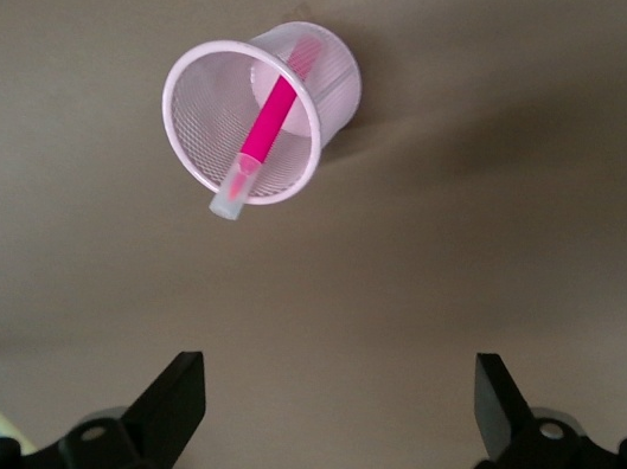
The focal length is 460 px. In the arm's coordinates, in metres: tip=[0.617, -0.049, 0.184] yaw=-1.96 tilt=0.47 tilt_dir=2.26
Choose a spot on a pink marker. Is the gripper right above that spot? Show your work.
Pink marker: pixel (237, 185)
Going straight down, the gripper lands at: (417, 152)
Offset right in the image ≈ -0.084 m
Offset up in the image ≈ 0.018 m (measured in the arm's xy plane; from this camera angle, the point appears below the landing spot)
Image right, in the arm's axes = (cos(yaw), sin(yaw)) = (cos(-1.96), sin(-1.96)) = (-0.379, -0.925)
Image up, in the arm's axes = (-sin(yaw), cos(yaw)) = (0.925, -0.379)
Move = offset right × image right + offset up × image up = -0.084 × (-0.379, -0.925) + 0.018 × (0.925, -0.379) = (0.048, 0.071) m
Target = tip + move = (0.617, -0.049) + (0.048, 0.071) = (0.665, 0.022) m
Length of the move = √(0.048² + 0.071²) = 0.086 m
Lined up (within 0.02 m)? 0.086 ≥ 0.02, so no
